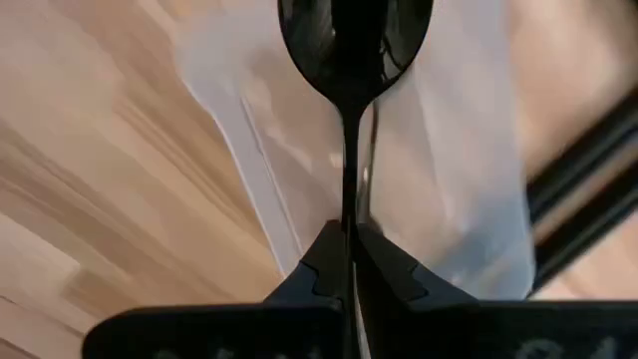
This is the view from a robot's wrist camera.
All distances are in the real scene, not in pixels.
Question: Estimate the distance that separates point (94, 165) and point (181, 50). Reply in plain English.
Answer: The vector from point (94, 165) to point (181, 50) has a length of 9.7 centimeters.

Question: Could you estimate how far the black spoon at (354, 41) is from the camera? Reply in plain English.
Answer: From the lens, the black spoon at (354, 41) is about 8.7 centimeters away.

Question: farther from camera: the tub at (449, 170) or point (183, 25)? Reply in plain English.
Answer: When the tub at (449, 170) and point (183, 25) are compared by camera distance, the farther is the tub at (449, 170).

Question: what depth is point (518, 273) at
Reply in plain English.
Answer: The z-distance from the camera to point (518, 273) is 26.9 centimeters.

